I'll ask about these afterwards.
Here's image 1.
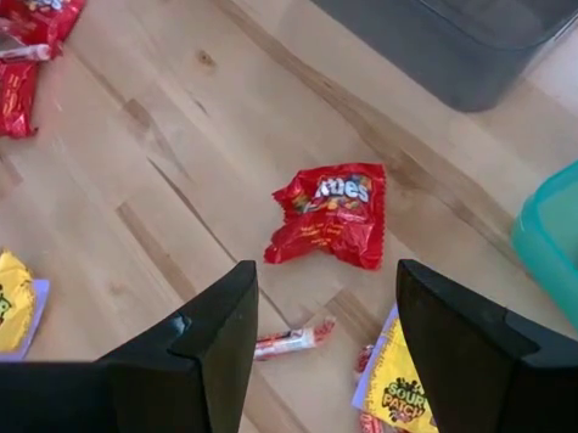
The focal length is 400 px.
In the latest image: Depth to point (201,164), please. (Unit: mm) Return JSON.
{"estimate_mm": 287}
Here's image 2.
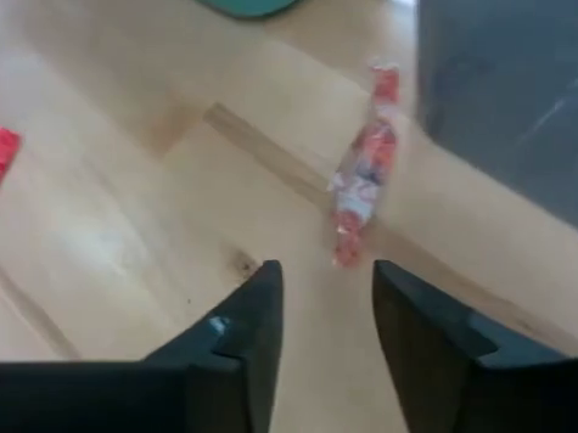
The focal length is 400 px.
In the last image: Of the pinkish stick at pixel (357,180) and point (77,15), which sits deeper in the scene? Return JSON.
{"estimate": "point (77,15)"}
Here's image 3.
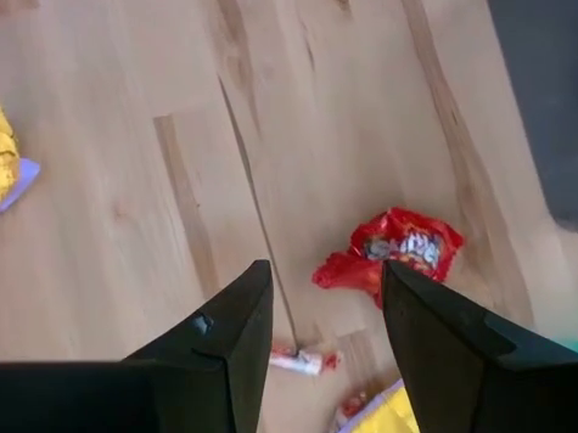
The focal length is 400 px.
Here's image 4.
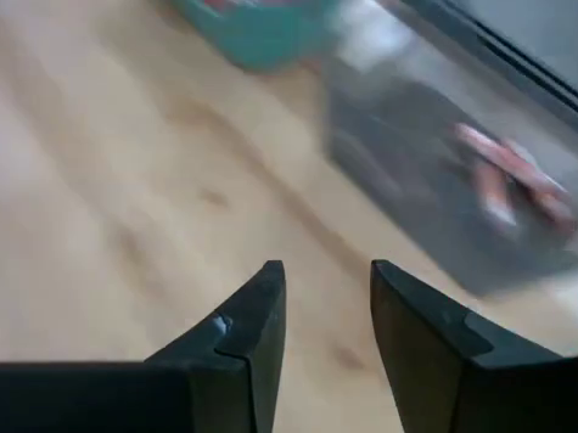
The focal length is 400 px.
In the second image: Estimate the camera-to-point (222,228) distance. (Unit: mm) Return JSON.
{"estimate_mm": 163}
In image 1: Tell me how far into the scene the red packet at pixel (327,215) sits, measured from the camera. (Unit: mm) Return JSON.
{"estimate_mm": 235}
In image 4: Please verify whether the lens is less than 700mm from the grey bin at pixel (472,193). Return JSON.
{"estimate": true}
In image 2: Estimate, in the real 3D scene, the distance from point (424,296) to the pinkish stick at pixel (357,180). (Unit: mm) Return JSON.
{"estimate_mm": 84}
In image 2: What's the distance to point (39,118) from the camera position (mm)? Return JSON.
{"estimate_mm": 201}
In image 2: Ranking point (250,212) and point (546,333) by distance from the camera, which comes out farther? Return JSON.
{"estimate": "point (250,212)"}
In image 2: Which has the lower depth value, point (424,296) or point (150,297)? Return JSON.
{"estimate": "point (424,296)"}
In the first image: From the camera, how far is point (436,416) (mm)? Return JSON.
{"estimate_mm": 85}
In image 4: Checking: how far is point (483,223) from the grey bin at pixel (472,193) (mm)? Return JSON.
{"estimate_mm": 23}
